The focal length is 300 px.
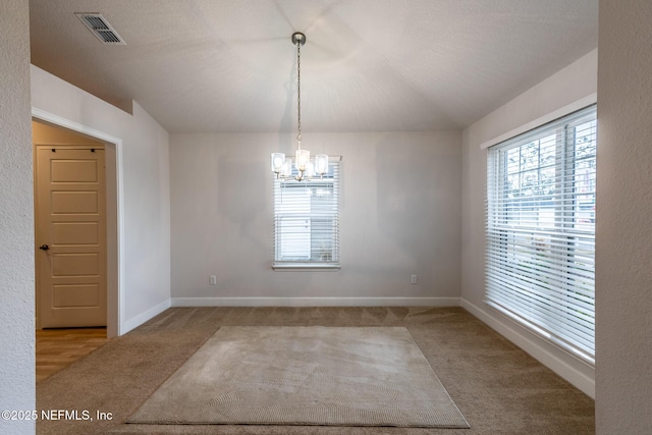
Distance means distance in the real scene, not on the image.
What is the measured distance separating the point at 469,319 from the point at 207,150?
13.6 feet

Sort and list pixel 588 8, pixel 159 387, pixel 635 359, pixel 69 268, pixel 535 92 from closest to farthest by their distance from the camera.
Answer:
1. pixel 635 359
2. pixel 588 8
3. pixel 159 387
4. pixel 535 92
5. pixel 69 268

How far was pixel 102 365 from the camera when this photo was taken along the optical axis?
2658 millimetres

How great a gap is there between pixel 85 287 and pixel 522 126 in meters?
5.08

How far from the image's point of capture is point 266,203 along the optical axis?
169 inches

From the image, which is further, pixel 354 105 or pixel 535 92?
pixel 354 105

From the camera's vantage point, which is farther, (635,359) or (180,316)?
(180,316)

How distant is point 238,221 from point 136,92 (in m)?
1.95

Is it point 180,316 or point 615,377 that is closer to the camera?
point 615,377

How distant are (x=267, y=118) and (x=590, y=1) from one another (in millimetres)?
3175

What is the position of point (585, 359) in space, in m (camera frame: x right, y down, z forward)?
(1.89, 1.03, 2.20)

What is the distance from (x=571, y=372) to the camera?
2.36 metres

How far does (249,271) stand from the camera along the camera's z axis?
4.33m

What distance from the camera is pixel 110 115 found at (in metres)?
3.19

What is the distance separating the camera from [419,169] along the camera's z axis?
425 centimetres

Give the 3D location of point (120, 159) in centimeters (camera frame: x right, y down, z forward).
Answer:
(-225, -64, 331)

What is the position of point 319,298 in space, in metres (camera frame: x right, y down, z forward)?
(-0.09, 1.16, 4.32)

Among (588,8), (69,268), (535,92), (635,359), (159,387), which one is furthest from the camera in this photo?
(69,268)

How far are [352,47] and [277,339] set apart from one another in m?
2.97

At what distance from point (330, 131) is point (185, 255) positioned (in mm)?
2707

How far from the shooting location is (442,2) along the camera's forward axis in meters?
2.18

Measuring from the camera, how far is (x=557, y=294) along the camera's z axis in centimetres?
251

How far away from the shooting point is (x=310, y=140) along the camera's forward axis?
4277mm
